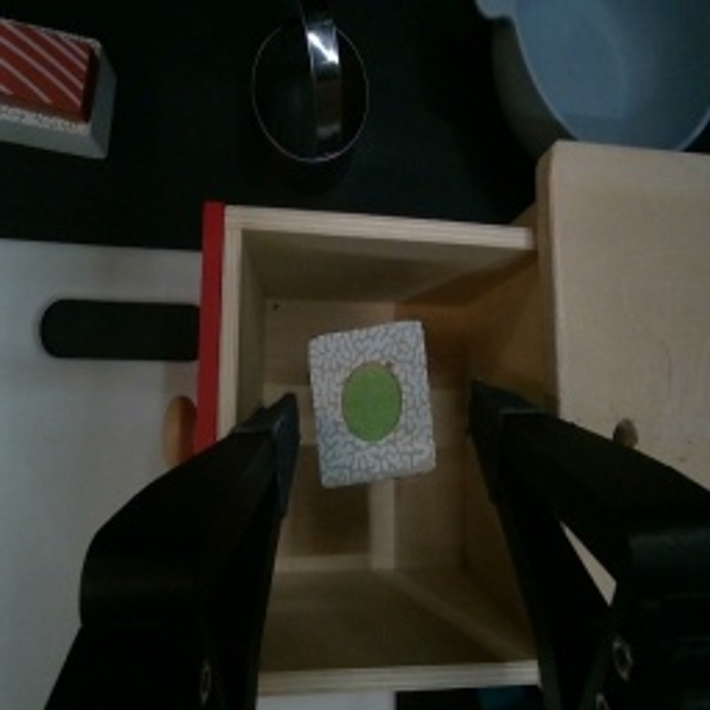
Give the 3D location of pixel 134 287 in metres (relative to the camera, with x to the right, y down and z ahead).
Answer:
(-0.124, -0.029, 0.239)

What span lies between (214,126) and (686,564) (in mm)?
264

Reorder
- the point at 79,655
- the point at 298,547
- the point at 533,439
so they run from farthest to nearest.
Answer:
the point at 298,547 → the point at 533,439 → the point at 79,655

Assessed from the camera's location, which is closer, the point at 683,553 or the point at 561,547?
the point at 683,553

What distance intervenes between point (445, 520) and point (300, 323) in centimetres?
11.5

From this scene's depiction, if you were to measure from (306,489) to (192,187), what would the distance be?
14.5 cm

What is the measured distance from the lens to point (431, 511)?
243mm

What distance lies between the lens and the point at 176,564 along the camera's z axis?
0.232 feet

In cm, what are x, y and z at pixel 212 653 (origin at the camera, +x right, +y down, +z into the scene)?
(-2.6, 4.0, 7.8)

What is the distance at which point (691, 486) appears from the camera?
79mm

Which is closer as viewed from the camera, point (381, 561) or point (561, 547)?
point (561, 547)

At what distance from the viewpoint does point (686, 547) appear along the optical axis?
0.071 m

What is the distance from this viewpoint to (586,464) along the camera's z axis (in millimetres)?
89

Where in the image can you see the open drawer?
[378,597]

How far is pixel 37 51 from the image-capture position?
0.217 m

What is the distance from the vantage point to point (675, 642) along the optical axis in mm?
67

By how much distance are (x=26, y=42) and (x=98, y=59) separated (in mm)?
31

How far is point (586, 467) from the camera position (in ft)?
0.287
